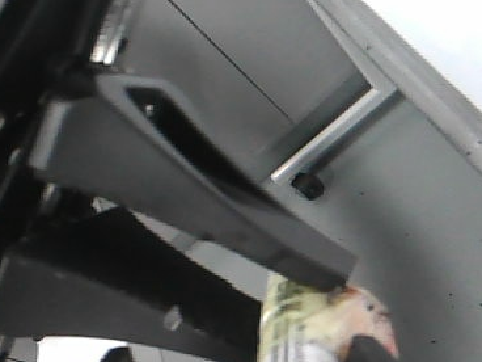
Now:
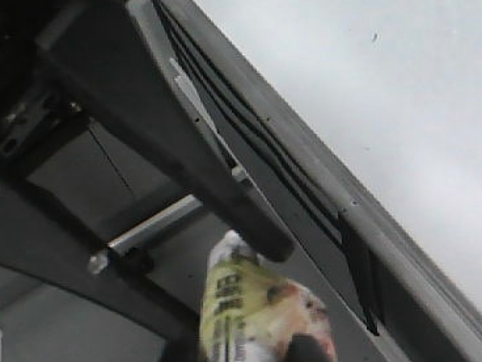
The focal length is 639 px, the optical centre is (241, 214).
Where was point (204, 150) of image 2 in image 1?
moved
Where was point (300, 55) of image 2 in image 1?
out of view
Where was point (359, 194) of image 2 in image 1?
out of view
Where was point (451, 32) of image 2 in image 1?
out of view
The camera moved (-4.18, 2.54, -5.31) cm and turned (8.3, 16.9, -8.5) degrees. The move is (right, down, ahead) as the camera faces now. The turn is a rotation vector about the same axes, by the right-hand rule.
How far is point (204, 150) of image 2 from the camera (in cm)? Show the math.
Same point in image 1: it moved, so can't triangulate
Estimated depth ≈ 14.9 cm
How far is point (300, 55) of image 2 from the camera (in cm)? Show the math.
Same point in image 1: out of view, so can't triangulate
Estimated depth ≈ 37.1 cm
